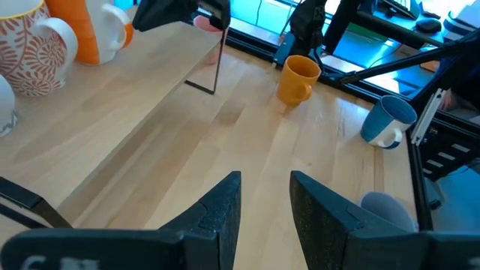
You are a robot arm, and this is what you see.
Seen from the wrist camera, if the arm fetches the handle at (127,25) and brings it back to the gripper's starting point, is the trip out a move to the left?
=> yes
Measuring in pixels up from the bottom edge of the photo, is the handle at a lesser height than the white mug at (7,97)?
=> no
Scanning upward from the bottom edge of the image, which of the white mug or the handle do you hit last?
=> the handle
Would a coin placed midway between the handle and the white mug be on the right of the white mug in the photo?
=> yes
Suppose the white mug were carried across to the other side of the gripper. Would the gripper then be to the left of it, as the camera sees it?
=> yes
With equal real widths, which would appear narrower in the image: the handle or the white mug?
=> the handle
